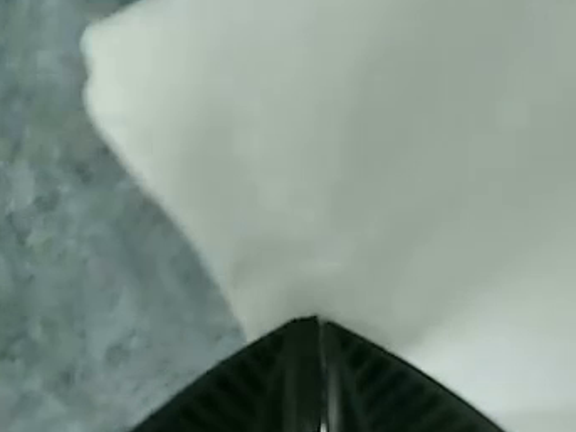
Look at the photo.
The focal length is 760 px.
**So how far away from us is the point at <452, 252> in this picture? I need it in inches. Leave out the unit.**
5

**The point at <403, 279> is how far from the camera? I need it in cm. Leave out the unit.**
12

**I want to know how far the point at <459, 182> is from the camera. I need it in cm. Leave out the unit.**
12

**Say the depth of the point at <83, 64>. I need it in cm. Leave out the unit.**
12

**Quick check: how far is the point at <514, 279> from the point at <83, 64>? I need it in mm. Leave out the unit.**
76

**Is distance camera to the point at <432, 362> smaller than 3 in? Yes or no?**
no

